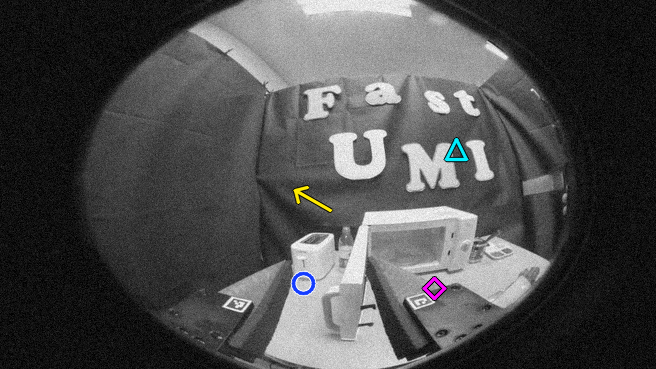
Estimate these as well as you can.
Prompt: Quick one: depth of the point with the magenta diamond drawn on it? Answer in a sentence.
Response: It's about 0.072 m away.

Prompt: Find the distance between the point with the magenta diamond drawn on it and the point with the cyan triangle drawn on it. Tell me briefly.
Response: Around 1.082 m.

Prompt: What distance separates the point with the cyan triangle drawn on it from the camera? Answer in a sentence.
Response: It's 0.776 m away.

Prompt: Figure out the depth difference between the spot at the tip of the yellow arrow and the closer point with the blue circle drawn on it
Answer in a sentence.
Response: The spot at the tip of the yellow arrow is farther by 0.426 m.

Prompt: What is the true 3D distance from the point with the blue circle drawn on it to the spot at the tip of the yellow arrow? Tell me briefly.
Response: Best guess: 0.596 m.

